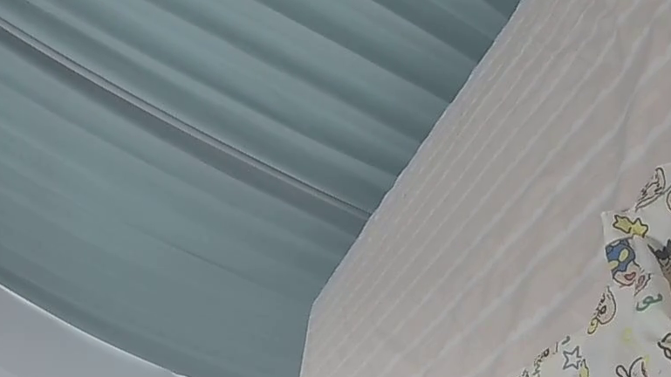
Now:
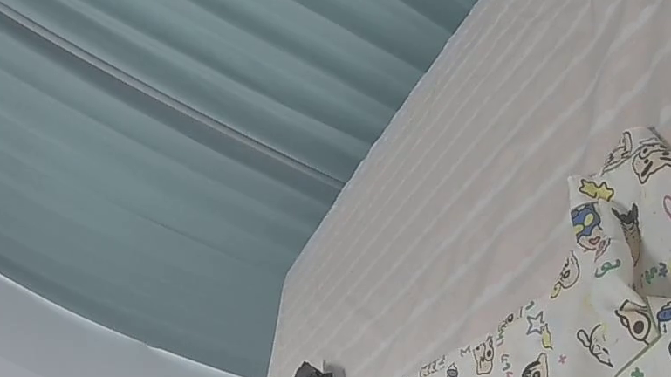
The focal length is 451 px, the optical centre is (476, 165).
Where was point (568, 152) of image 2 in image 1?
[600, 186]
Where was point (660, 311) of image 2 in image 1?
out of view
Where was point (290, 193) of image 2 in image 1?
[317, 223]
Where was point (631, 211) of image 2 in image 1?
[666, 247]
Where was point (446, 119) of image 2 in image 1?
[473, 151]
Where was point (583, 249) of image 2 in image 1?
[619, 284]
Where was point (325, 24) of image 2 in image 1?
[349, 56]
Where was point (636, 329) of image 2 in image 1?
out of view
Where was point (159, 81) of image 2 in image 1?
[186, 113]
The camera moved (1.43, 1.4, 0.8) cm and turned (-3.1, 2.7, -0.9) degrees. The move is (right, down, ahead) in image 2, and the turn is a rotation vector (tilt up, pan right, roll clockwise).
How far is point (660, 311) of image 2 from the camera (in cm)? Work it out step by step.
Match in image 1: out of view, so can't triangulate
Depth ≈ 26.6 cm
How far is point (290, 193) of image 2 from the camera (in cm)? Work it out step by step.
Match in image 1: (317, 223)
Lens distortion: too large to triangulate
Depth ≈ 181.5 cm
